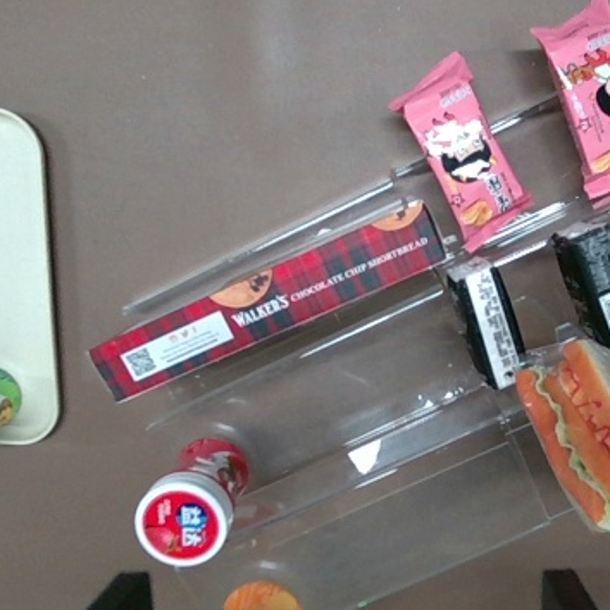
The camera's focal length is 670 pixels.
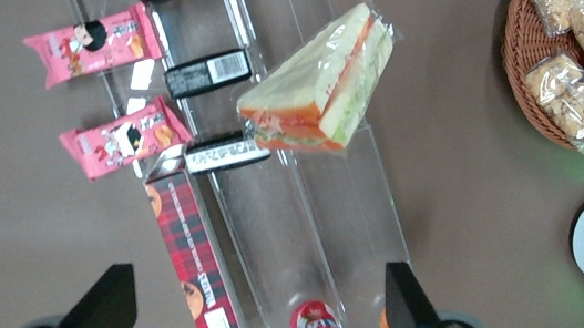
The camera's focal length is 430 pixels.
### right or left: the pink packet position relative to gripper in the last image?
left

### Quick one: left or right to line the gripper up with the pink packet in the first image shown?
right

